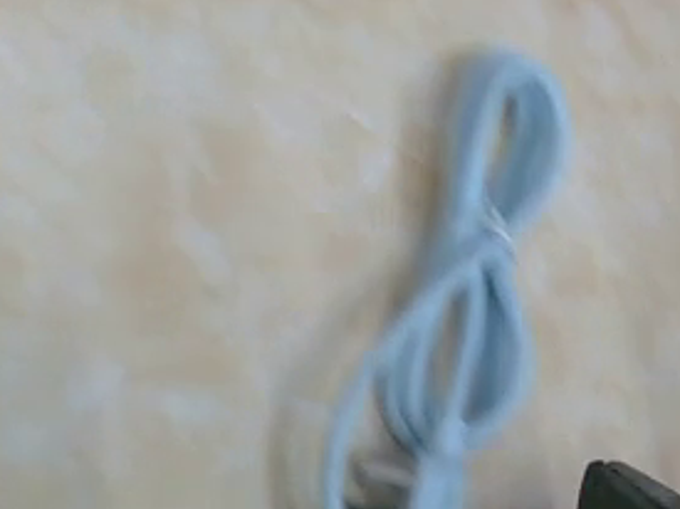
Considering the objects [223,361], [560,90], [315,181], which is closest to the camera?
[223,361]

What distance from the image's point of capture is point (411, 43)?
0.45 meters

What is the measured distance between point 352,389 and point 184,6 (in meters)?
0.15

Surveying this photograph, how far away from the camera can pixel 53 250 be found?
33.8 cm

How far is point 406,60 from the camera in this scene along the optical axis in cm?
44.9

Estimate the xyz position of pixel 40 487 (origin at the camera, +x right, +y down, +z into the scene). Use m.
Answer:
(-0.090, 0.070, 0.310)

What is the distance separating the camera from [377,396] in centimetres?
38.8

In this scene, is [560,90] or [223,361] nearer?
[223,361]

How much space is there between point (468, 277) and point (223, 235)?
89mm

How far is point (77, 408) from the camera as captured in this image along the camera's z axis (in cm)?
32.5

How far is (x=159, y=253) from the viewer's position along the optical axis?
35.8 cm

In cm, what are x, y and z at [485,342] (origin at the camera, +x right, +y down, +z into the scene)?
(5.2, 3.3, 39.5)

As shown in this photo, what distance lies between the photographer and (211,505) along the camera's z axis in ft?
1.11

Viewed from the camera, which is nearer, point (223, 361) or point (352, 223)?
point (223, 361)

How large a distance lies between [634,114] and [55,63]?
27.9 cm

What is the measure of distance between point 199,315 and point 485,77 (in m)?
0.16

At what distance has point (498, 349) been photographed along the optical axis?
1.293 feet
